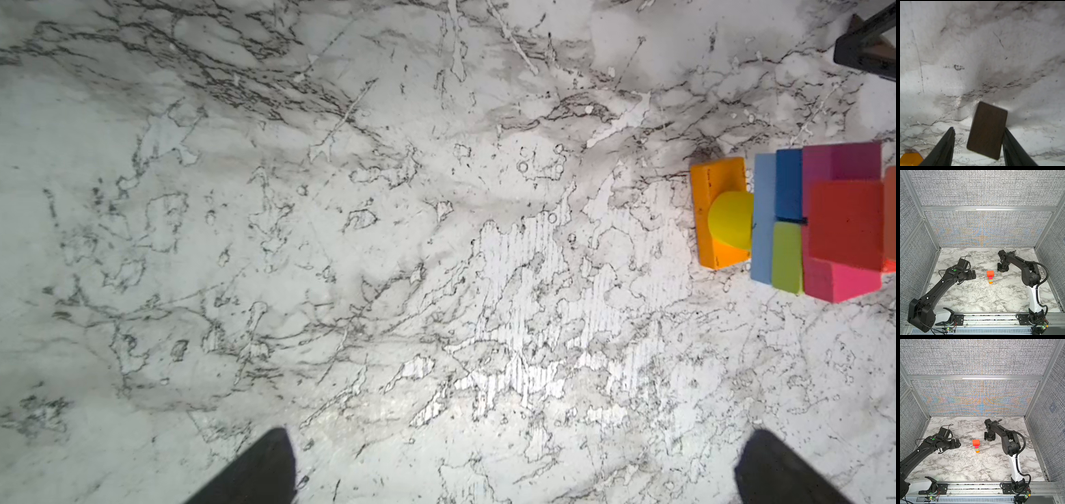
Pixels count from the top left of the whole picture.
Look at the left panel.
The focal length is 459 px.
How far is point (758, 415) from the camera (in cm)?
30.6
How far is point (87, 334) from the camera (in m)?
0.18
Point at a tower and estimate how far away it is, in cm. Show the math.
Position in the image: (836, 228)
Opposite edges: (866, 142), (875, 290)
Apparent size = √((875 − 866)² + (290 − 142)²) = 148 px
Actual size ≈ 6.0 cm
Depth = focal length × actual size ÷ apparent size = 459 × 6.0 ÷ 148 = 18.6 cm
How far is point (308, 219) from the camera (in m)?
0.21
